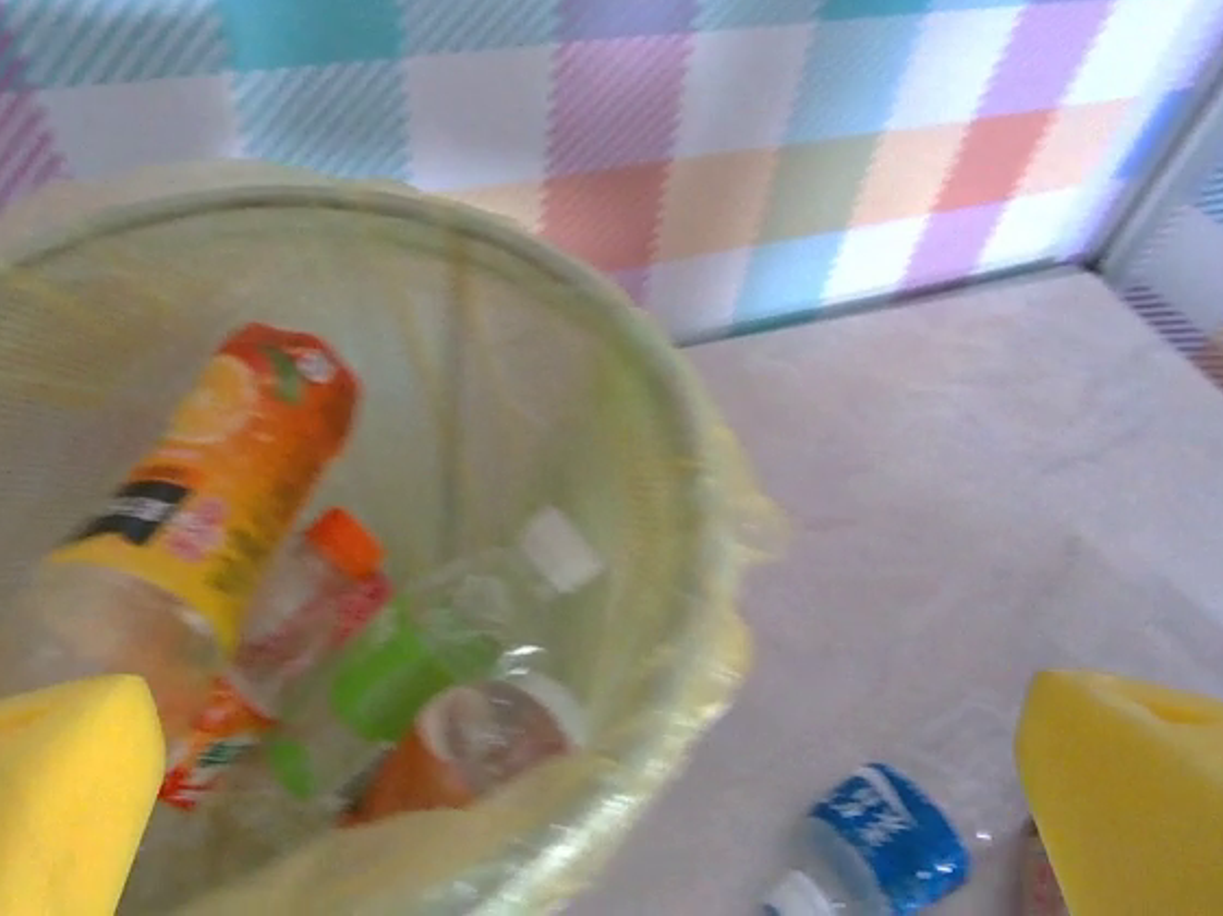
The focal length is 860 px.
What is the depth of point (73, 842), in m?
0.078
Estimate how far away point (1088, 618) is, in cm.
55.5
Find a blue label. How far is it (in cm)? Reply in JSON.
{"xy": [877, 808], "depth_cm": 40.4}
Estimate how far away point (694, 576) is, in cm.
21.8
